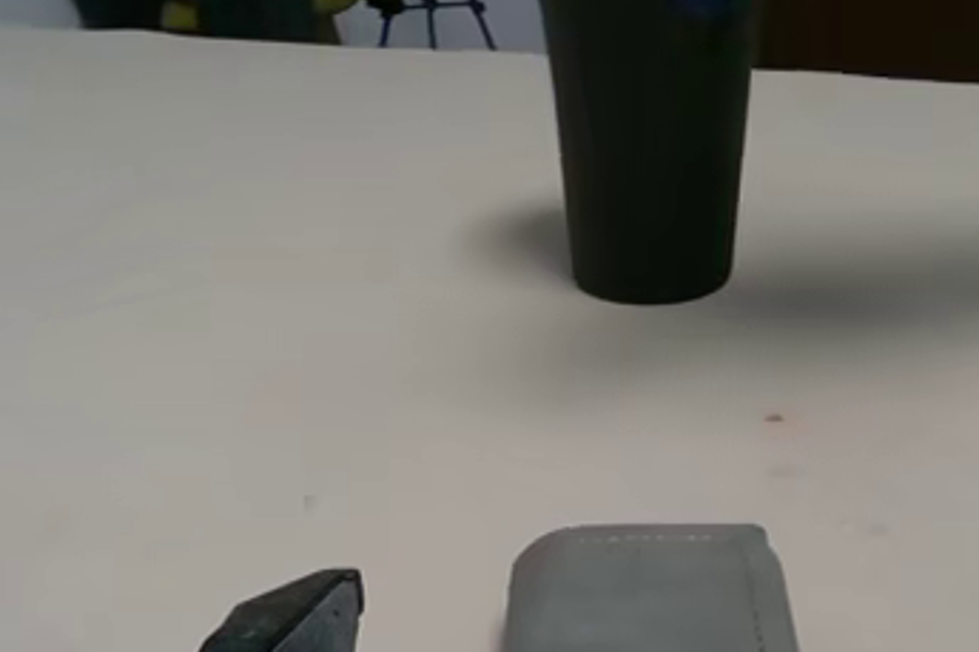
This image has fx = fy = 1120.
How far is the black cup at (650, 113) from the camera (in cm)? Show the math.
Physical size ≈ 6.4 cm
Opposite edges: (558, 127), (747, 100)
Size in the image = √((747 - 558)² + (127 - 100)²) = 191 px
Distance = focal length × physical size / size in the image = 1120 × 6.4 / 191 = 37.5 cm
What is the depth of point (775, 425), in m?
0.33
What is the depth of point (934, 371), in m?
0.35
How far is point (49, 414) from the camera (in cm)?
35.8
